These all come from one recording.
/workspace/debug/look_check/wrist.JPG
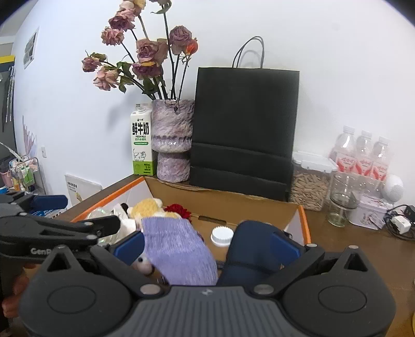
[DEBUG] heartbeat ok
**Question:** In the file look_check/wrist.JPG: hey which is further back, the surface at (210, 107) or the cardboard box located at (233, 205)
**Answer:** surface at (210, 107)

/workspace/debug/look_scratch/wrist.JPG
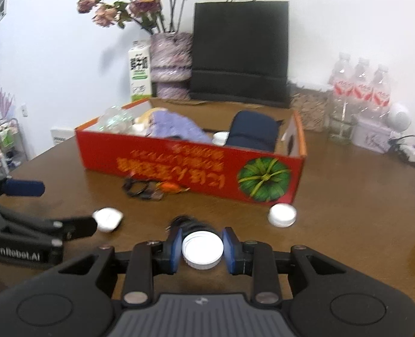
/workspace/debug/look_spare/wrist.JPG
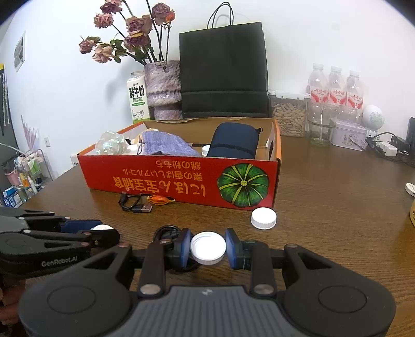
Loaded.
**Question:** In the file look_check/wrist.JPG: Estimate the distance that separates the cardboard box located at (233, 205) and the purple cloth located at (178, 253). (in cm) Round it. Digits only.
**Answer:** 16

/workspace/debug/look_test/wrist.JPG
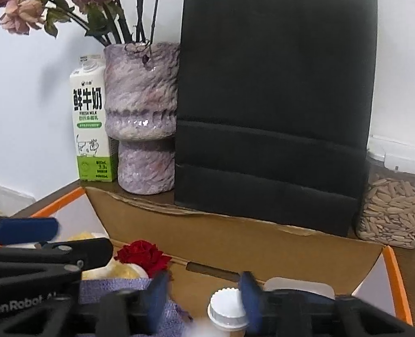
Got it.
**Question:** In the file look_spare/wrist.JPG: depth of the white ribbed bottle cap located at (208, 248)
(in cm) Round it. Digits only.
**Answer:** 13

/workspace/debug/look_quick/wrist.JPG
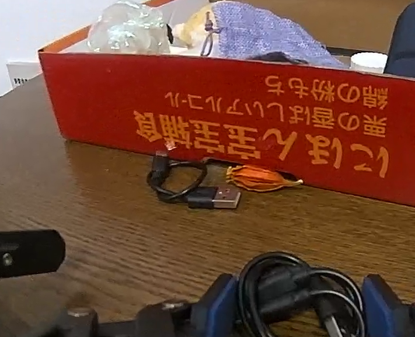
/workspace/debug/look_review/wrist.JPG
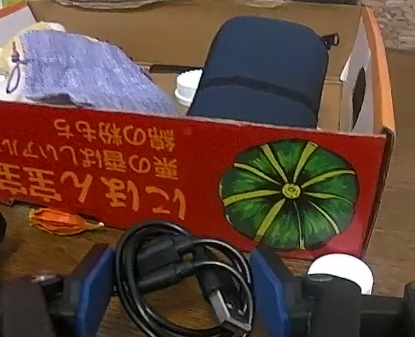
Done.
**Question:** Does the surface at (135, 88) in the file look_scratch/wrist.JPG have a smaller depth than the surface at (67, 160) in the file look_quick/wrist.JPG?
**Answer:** No.

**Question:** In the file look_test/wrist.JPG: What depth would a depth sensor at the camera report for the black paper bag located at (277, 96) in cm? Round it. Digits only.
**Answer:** 36

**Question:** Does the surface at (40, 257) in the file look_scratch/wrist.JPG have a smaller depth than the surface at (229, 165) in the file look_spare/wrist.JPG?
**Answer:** Yes.

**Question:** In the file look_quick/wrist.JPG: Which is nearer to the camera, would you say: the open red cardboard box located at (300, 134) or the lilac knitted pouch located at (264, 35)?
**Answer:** open red cardboard box

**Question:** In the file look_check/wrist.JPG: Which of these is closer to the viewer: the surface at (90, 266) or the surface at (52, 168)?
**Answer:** surface at (90, 266)

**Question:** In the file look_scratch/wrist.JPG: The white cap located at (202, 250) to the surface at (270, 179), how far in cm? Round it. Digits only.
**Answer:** 14

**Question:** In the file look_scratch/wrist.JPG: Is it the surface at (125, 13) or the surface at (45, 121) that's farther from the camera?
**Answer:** surface at (45, 121)

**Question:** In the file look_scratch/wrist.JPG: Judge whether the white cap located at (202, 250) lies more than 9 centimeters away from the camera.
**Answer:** Yes.

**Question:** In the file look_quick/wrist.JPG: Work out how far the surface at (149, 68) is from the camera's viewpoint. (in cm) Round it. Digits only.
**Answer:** 24

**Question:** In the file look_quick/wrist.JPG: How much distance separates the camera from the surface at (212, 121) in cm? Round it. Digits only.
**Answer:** 24

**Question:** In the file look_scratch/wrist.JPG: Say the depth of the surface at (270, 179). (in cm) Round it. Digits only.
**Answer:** 24

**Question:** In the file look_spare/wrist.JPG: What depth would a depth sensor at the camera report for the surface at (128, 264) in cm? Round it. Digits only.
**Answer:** 8

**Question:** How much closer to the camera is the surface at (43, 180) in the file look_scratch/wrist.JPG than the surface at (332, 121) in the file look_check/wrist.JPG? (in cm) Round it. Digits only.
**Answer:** 12

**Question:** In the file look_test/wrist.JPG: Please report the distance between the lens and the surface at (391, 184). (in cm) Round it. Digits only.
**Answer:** 33

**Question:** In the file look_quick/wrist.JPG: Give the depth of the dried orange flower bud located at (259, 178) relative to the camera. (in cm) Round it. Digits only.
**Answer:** 23

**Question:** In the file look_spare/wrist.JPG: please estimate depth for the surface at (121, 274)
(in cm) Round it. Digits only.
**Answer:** 7

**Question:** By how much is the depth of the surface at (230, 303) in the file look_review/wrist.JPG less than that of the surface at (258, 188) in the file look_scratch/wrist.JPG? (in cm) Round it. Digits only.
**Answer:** 12

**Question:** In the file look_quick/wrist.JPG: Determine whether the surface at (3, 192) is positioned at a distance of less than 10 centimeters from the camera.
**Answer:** No.

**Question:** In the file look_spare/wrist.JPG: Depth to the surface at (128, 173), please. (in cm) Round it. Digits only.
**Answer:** 27

